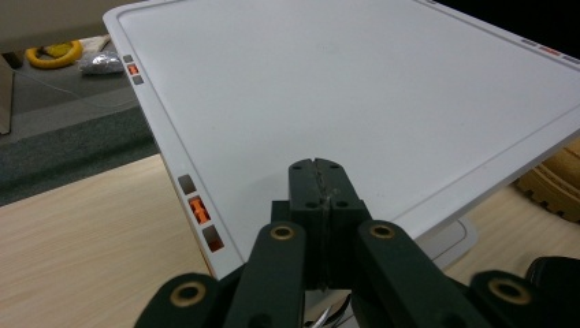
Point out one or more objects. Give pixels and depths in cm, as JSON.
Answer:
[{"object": "white shoe rack", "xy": [356, 75], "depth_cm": 17.2}]

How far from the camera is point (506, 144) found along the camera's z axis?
0.120m

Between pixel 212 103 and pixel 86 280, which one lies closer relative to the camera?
pixel 212 103

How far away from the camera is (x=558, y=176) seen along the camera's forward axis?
0.294 meters

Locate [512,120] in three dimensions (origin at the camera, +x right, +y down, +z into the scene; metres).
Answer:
(0.103, -0.020, 0.136)

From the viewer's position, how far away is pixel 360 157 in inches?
4.52

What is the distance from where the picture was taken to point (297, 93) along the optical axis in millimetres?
160

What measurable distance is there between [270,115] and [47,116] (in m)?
1.650

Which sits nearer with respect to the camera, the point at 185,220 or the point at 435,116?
the point at 435,116

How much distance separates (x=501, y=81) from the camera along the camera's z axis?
0.168 m

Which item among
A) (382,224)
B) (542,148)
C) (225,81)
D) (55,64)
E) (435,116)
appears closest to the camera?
(382,224)

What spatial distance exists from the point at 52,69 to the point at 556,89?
2098mm

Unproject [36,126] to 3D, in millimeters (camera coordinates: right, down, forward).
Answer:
(-1125, -169, 1305)

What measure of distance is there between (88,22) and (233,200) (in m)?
1.448

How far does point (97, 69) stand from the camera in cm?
157.3

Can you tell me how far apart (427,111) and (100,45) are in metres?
2.120

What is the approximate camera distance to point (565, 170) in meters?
0.288

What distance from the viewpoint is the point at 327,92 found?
16.1 centimetres
